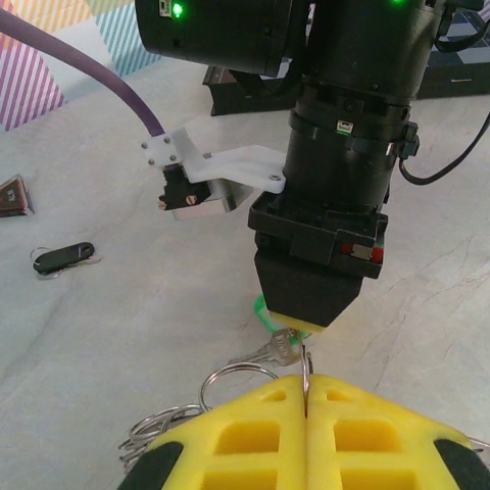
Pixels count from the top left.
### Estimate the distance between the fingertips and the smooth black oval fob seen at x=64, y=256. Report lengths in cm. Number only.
32.0

